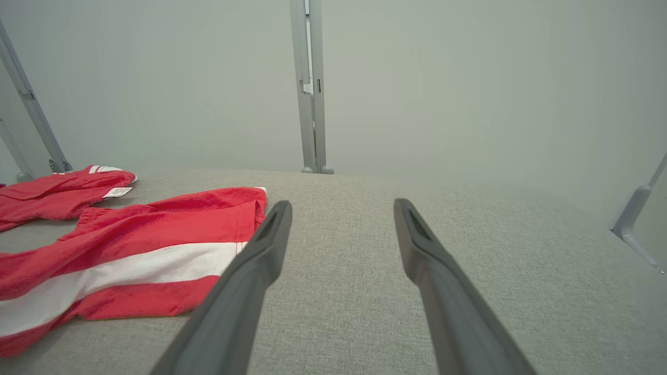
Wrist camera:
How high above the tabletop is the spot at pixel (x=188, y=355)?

about 14.7 cm

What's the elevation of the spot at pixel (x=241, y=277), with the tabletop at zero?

about 14.5 cm

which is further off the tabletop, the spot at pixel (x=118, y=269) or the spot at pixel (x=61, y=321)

the spot at pixel (x=118, y=269)

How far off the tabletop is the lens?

about 20.2 cm

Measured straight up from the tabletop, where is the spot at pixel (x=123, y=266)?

about 2.4 cm

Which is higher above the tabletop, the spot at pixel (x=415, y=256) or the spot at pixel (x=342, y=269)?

the spot at pixel (x=415, y=256)

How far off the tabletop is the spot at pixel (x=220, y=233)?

about 3.5 cm

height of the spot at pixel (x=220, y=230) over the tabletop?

about 3.6 cm

